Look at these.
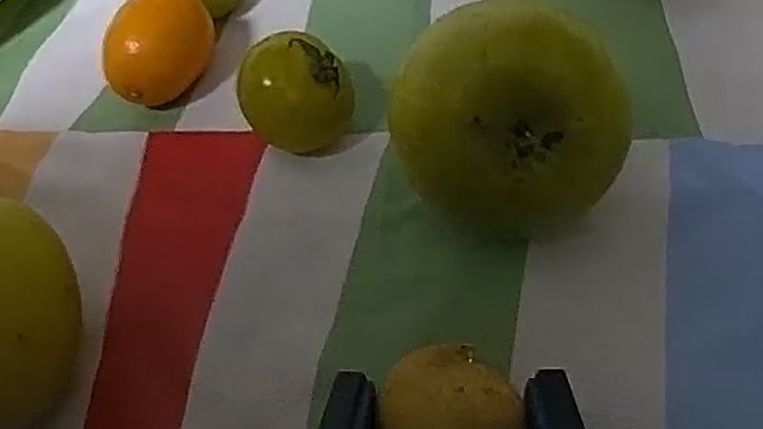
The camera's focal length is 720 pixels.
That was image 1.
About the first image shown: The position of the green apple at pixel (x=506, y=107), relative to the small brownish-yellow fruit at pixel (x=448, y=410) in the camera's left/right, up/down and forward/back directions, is 1.1 cm right, 5.0 cm up and 2.0 cm forward.
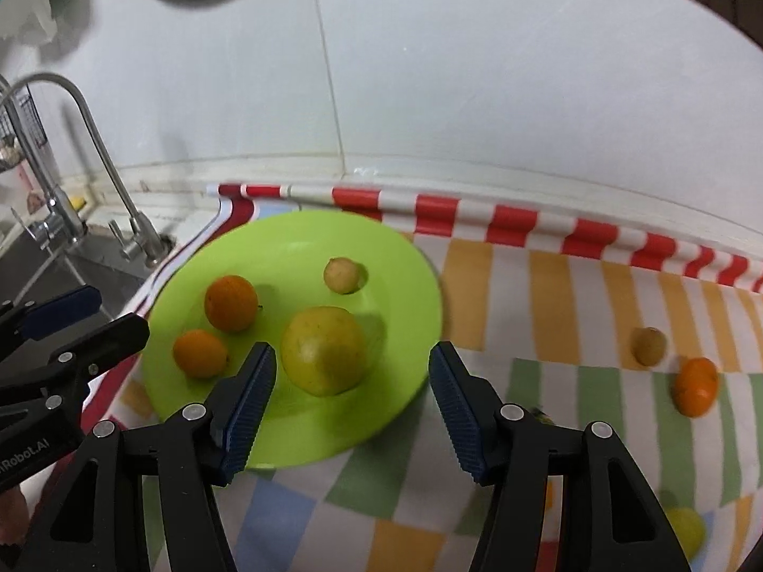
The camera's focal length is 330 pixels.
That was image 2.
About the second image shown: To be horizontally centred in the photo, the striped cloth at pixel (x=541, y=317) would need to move left.
